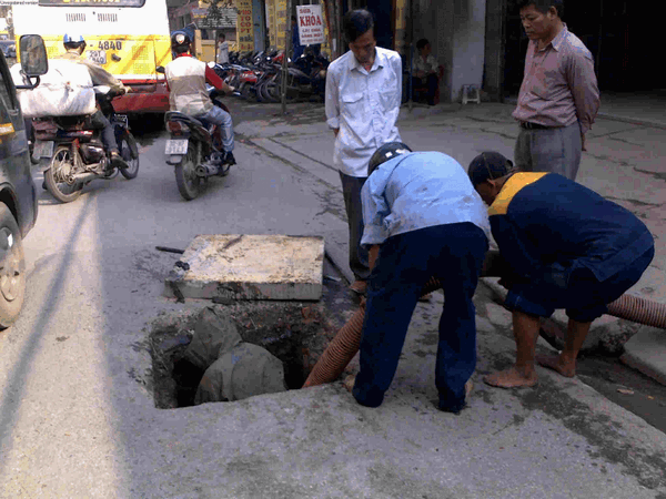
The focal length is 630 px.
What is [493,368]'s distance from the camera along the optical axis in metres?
3.38

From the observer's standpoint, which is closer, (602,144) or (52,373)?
(52,373)

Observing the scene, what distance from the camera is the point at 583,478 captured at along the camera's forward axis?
2496mm

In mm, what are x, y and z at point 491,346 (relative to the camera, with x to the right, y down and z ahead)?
(916, 562, 3635)

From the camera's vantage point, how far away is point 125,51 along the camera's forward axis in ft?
33.2

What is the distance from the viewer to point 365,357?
2871mm

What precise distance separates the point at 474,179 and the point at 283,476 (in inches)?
64.2

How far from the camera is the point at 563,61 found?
379cm

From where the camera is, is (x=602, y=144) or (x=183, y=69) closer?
(x=183, y=69)

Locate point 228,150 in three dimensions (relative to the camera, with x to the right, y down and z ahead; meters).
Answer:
(-1.20, -1.14, 7.21)

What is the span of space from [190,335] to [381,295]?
5.45 ft

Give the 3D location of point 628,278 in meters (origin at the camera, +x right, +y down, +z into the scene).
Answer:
(1.38, 0.14, 2.93)

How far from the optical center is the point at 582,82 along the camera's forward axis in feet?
12.4

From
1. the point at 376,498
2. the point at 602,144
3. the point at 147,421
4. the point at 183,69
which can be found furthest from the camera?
the point at 602,144

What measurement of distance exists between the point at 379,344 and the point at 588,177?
5.03 meters

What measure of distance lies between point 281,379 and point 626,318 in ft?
6.48

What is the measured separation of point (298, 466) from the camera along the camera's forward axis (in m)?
2.54

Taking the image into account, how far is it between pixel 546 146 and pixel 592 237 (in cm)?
129

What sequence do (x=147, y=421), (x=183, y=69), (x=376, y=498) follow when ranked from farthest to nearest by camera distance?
(x=183, y=69) > (x=147, y=421) > (x=376, y=498)

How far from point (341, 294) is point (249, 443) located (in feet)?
6.06

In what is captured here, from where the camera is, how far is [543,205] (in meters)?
2.88

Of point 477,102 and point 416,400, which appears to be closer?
point 416,400

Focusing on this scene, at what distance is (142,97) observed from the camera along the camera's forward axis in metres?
9.83
